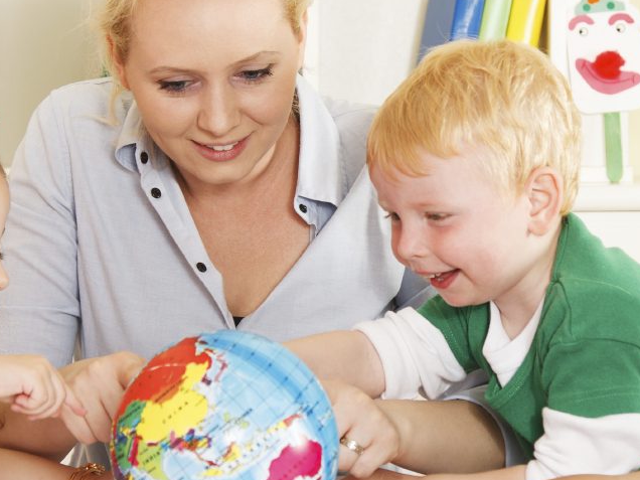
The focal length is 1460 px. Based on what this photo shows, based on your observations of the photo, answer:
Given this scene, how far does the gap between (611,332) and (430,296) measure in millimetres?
477

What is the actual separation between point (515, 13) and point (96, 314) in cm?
138

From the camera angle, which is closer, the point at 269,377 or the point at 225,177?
the point at 269,377

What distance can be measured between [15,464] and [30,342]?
15.6 inches

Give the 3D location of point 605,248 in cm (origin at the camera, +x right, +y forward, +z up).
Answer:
(35, 179, -1)

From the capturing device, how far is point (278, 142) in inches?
85.1

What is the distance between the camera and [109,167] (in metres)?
2.14

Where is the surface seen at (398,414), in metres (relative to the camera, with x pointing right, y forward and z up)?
(0.09, 1.67, -0.20)

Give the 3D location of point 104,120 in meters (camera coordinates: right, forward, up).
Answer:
(-0.32, 2.16, 0.18)

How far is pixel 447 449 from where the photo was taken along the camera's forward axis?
172 cm

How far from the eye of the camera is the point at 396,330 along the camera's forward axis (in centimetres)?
186

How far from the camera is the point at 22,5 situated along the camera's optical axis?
3.39 meters

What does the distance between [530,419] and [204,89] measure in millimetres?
603

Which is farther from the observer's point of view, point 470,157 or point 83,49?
point 83,49

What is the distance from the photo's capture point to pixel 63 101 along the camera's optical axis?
220 cm

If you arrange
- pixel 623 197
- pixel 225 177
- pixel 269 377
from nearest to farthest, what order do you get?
pixel 269 377
pixel 225 177
pixel 623 197

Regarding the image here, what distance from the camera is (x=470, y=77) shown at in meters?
1.71

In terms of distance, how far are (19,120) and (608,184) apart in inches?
53.3

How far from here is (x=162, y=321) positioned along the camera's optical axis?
7.00 feet

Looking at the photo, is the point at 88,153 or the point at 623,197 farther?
the point at 623,197

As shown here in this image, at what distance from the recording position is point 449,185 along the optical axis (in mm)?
1692

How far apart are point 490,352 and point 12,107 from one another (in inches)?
75.8

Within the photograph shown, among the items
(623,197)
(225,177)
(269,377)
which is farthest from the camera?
(623,197)
